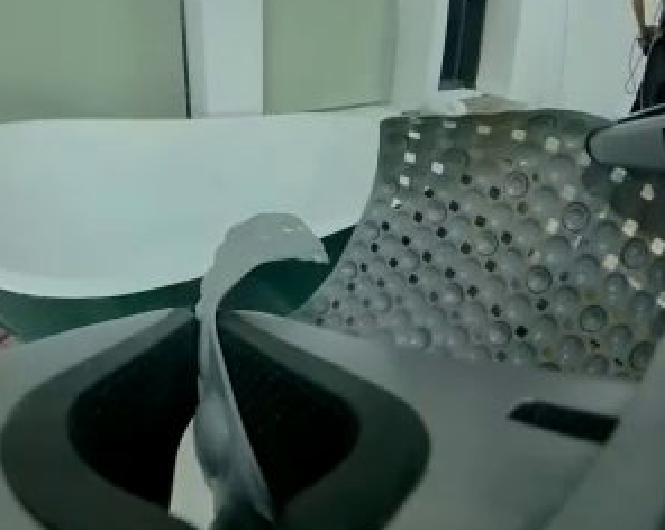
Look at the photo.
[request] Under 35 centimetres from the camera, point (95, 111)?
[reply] no
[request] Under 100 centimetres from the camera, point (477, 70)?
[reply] no
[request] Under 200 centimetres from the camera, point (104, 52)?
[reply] yes
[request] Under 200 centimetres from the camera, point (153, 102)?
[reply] yes
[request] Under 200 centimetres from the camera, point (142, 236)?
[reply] yes
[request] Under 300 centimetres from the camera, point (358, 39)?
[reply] yes
